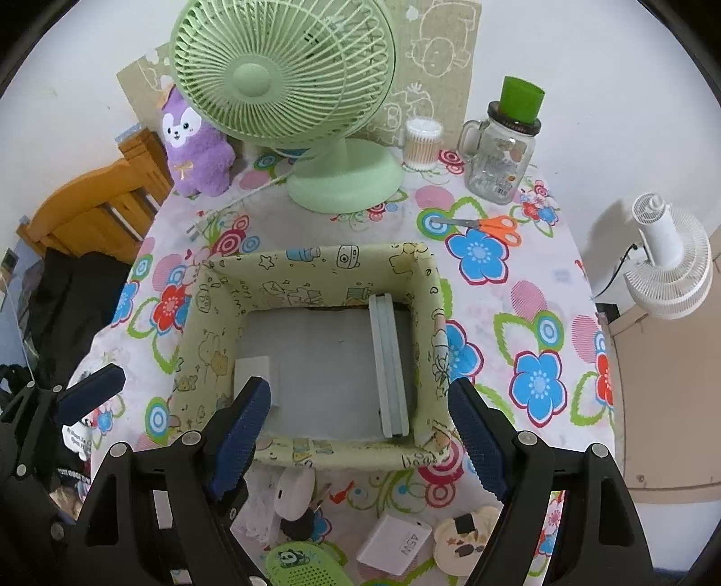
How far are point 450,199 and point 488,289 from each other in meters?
0.150

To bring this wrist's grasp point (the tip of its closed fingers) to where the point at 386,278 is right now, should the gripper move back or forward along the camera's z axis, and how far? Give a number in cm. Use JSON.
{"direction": "forward", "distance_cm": 10.2}

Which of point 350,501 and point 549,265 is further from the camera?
point 549,265

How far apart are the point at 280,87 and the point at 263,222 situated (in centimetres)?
21.9

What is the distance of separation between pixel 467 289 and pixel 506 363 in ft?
0.311

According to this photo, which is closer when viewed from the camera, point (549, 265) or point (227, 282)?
point (227, 282)

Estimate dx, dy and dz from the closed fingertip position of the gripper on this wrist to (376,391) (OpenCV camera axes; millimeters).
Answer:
(16, 40, 122)

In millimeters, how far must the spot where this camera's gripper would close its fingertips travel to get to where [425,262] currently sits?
114

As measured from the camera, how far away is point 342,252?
0.207 m

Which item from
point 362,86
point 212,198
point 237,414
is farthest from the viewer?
point 212,198

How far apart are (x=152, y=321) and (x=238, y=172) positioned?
0.965 feet

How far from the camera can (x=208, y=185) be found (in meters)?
0.377

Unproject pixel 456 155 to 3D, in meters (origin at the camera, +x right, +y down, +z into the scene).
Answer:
(0.171, -0.267, 0.409)

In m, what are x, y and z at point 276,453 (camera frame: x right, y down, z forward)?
(-0.051, 0.090, 0.152)

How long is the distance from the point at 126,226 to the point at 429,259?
828 millimetres

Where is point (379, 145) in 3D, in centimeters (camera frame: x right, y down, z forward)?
(3.4, -26.1, 38.9)

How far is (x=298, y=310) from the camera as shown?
0.288 m

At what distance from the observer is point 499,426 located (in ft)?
0.254

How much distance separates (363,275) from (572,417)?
27.8 centimetres

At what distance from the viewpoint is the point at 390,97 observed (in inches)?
13.52

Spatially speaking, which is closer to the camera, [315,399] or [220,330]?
[220,330]

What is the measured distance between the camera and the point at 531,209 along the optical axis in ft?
1.150

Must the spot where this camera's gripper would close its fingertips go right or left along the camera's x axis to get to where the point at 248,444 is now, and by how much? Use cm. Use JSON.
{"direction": "left", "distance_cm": 4.2}

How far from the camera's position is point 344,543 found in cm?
19.3

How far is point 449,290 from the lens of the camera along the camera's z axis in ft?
0.979

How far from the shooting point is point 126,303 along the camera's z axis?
32.2 cm

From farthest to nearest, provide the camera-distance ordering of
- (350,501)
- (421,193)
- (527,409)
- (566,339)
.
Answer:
(421,193) > (566,339) > (527,409) > (350,501)
